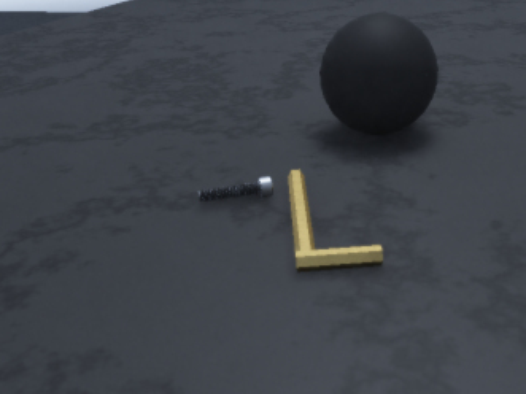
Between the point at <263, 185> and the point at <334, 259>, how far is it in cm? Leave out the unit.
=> 7.2
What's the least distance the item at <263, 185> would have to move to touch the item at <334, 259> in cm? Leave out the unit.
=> 0.8
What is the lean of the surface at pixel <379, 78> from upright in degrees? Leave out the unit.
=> 12
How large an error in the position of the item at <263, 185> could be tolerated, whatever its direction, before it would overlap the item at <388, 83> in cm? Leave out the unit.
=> 6.9
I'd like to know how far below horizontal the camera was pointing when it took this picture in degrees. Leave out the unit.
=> 25
